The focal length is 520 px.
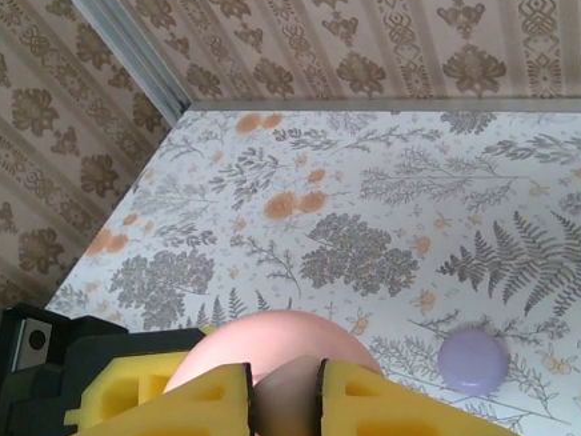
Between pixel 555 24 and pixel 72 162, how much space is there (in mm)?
642

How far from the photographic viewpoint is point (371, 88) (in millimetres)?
670

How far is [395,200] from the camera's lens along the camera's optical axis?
21.28 inches

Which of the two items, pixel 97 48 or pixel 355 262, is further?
pixel 97 48

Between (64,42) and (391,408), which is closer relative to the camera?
(391,408)

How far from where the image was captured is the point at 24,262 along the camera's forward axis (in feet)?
2.357

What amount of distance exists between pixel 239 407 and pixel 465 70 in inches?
22.66

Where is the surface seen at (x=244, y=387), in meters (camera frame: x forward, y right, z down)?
(0.082, -0.007, 0.026)

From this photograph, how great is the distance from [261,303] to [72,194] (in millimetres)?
395

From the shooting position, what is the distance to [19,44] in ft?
2.191

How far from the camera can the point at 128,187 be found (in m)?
0.842

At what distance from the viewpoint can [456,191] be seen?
51.5cm

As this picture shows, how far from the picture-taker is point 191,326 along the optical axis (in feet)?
1.818

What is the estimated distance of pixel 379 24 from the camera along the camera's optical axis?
1.897 ft

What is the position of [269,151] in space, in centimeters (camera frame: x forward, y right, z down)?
(67.5, -2.7, -8.7)

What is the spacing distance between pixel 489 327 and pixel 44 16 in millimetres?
671

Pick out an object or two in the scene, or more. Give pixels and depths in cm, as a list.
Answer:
- small lilac disc (473, 360): 38.8 cm
- tabletop (513, 207): 47.7 cm

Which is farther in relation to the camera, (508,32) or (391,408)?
(508,32)
